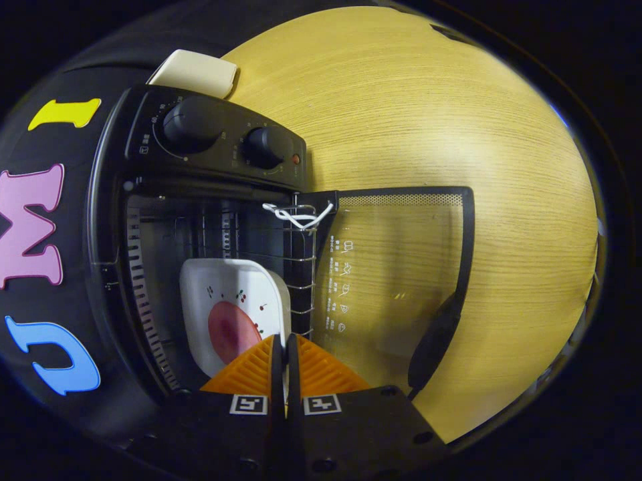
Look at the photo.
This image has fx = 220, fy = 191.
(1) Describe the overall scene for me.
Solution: A gripper with orange fingers is reaching a white dish with a red pattern at a black toaster oven with its door open. The oven sits on a light wood-look surface, with colorful letters on a dark area to the left. The view is through a wide fisheye lens.
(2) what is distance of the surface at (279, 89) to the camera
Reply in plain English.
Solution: The surface at (279, 89) sits about 22.5 cm away.
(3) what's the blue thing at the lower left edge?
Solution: It's a blue letter U.
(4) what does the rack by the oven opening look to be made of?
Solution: It looks like thin metal wire.
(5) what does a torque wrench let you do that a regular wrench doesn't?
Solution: It lets you tighten a fastener to a specific set torque.
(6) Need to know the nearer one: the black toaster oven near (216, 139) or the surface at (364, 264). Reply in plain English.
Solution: The black toaster oven near (216, 139), by the look of it.
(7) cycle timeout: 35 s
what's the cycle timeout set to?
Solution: 35 seconds
